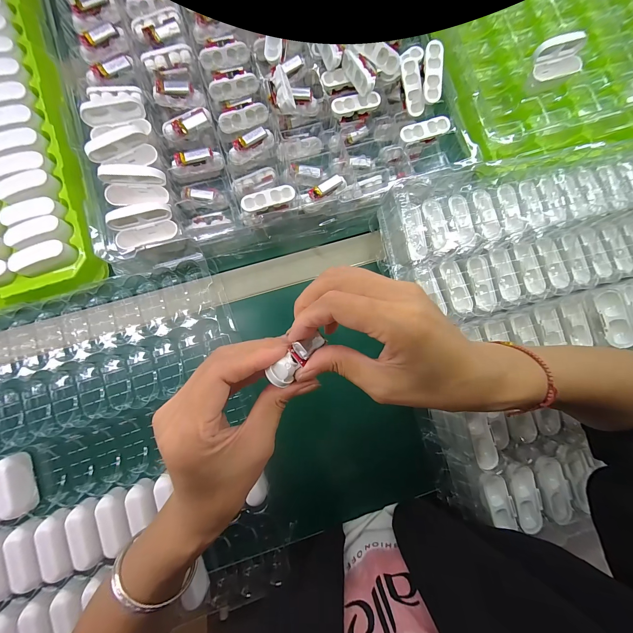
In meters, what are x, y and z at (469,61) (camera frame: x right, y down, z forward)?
(0.203, -0.338, 0.361)

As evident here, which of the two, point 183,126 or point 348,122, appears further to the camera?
point 348,122

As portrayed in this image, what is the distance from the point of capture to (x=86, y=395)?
32.8cm

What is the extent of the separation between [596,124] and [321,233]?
0.417 m

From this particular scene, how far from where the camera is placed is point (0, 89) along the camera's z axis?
0.335 metres

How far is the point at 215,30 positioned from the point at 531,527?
687 mm

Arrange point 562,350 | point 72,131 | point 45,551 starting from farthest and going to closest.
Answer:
point 72,131
point 45,551
point 562,350

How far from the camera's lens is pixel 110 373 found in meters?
0.333

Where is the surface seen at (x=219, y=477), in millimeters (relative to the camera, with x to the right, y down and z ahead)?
(-56, 92, 156)

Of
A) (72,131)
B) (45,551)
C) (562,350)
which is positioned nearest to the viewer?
(562,350)

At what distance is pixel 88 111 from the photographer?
0.995 feet

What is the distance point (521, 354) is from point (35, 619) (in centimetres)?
51.8

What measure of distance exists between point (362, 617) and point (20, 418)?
1.360 ft

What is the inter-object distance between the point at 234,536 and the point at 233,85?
1.817ft

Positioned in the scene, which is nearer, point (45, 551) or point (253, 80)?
point (45, 551)

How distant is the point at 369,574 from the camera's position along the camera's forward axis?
0.745 ft

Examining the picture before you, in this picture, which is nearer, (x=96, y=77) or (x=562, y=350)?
(x=562, y=350)

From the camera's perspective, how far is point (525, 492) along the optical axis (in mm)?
280

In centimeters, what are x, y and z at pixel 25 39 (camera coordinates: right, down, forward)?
(-37.2, -35.4, 34.8)

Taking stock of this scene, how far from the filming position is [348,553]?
258 millimetres

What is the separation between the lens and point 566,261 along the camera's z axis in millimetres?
324

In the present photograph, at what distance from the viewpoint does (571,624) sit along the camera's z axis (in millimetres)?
135

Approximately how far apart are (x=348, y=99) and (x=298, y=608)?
1.871 ft
